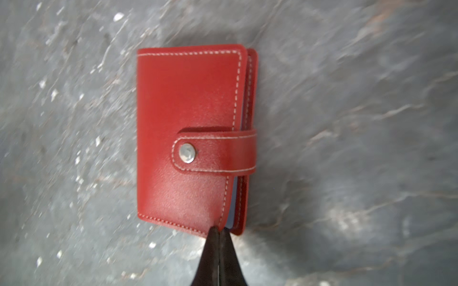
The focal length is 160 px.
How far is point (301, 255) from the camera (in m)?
0.093
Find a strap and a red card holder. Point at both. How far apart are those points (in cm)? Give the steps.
Strap: pixel (225, 156), depth ≈ 8.2 cm
Red card holder: pixel (196, 84), depth ≈ 8.6 cm
Gap in the image plane ≈ 3.9 cm
Depth gap = 8.6 - 8.2 = 0.4 cm
Total distance = √(gap in the image plane² + depth gap²) = √(3.9² + 0.4²) = 3.9 cm
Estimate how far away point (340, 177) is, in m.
0.084
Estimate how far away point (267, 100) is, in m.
0.095
